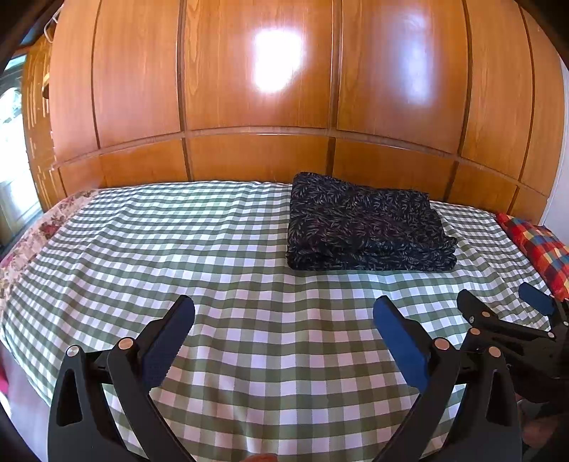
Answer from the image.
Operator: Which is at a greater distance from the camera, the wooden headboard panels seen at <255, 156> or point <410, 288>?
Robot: I think the wooden headboard panels seen at <255, 156>.
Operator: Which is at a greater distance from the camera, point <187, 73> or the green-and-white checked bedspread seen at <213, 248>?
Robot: I think point <187, 73>.
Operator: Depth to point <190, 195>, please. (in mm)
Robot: Depth: 467 mm.
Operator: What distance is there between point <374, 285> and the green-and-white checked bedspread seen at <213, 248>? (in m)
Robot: They're about 0.236 m apart.
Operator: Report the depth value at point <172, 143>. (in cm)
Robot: Roughly 50.5 cm from the viewpoint.
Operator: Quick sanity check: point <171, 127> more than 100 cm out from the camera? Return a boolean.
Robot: False
